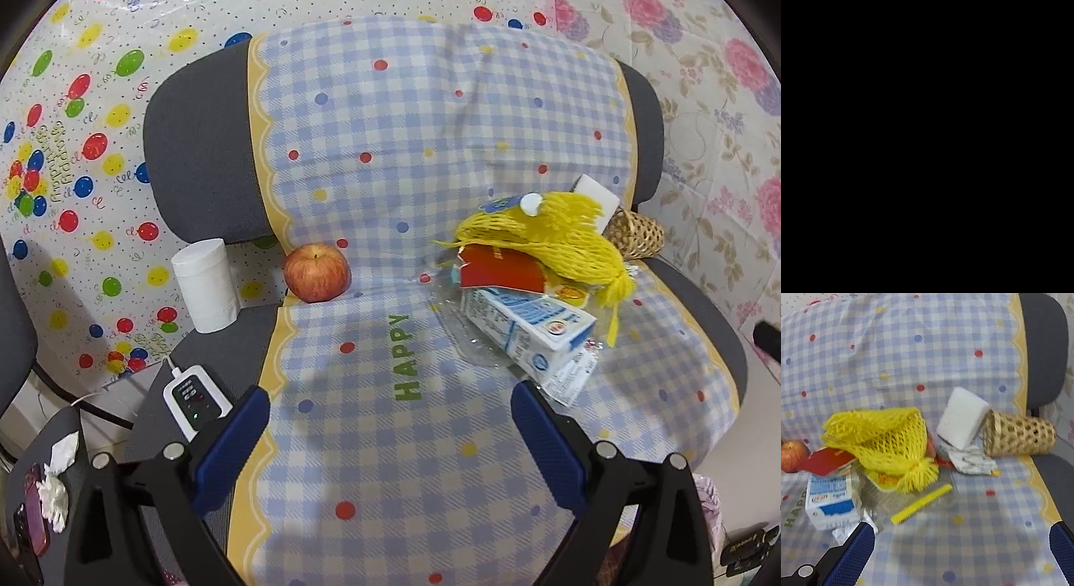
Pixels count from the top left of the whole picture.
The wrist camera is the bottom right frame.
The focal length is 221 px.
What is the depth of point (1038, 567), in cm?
24.0
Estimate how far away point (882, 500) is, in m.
0.276
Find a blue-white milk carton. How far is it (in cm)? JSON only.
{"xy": [833, 496], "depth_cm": 23.4}
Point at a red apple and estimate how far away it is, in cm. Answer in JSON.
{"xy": [792, 455], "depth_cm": 38.1}
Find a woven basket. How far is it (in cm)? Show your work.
Pixel: (1017, 436)
Edge pixels: (1015, 455), (1021, 415)
Size in the image = √((1021 - 1015)² + (455 - 415)²) = 40 px
True size ≈ 7.7 cm
Distance from the camera = focal length · true size / size in the image = 221 · 7.7 / 40 = 42.5 cm
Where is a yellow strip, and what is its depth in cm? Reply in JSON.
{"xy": [923, 504], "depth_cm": 29.3}
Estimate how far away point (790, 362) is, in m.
0.319
